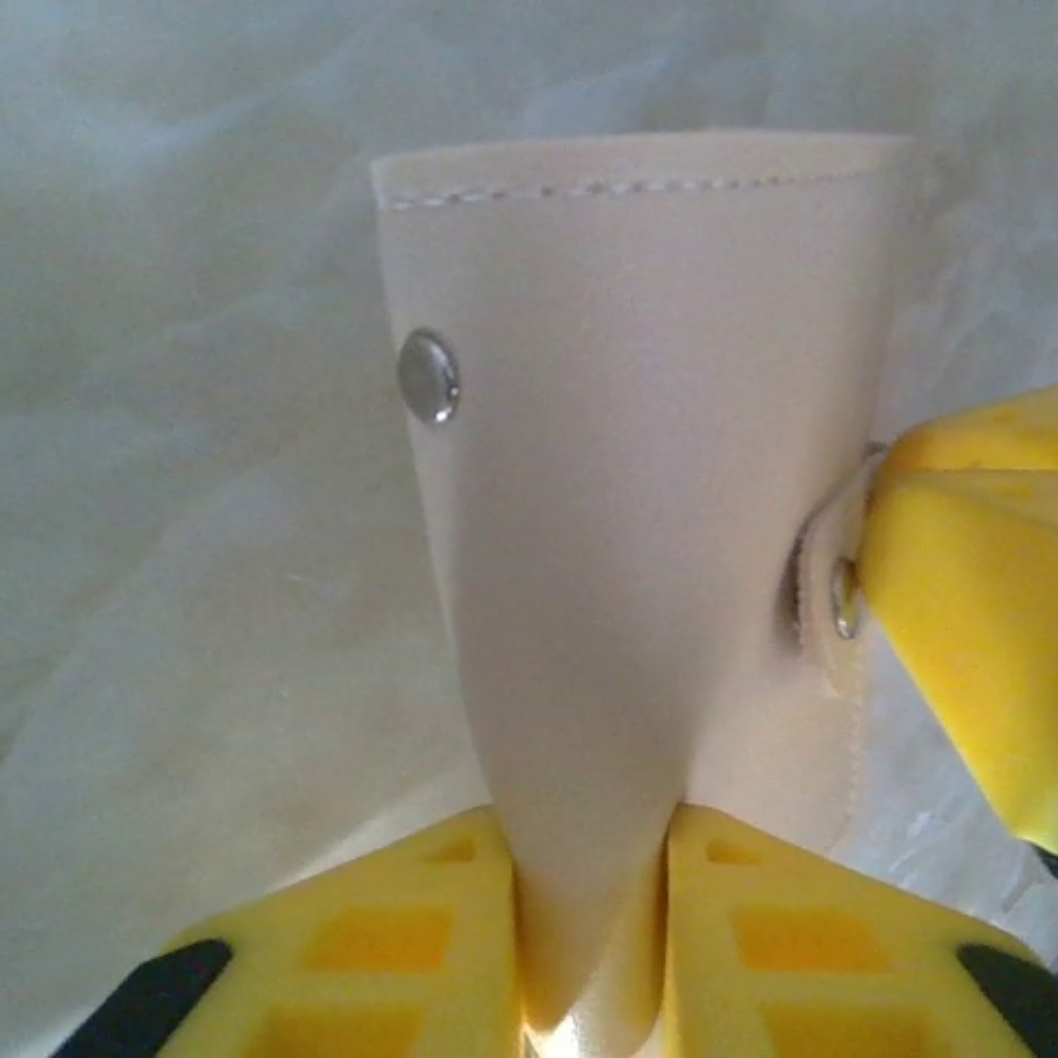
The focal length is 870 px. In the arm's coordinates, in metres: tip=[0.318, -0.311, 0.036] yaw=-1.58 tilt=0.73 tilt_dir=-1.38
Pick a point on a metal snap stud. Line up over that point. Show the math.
Metal snap stud: at (430, 384)
Where the gripper would land: (485, 772)
Gap right in the image ≈ -0.012 m
Gap up in the image ≈ 0.051 m
Image right, in the arm's axes = (cos(yaw), sin(yaw)) = (cos(-1.58), sin(-1.58)) = (-0.009, -1.000)
Image up, in the arm's axes = (-sin(yaw), cos(yaw)) = (1.000, -0.009)
Move = gap right · image right + gap up · image up = -0.012 · (-0.009, -1.000) + 0.051 · (1.000, -0.009) = (0.051, 0.012) m
Goal = tip + move = (0.318, -0.311) + (0.051, 0.012) = (0.369, -0.299) m
Length of the move = √(0.051² + 0.012²) = 0.052 m
Lined up already (within 0.02 m)? 0.052 ≥ 0.02, so no
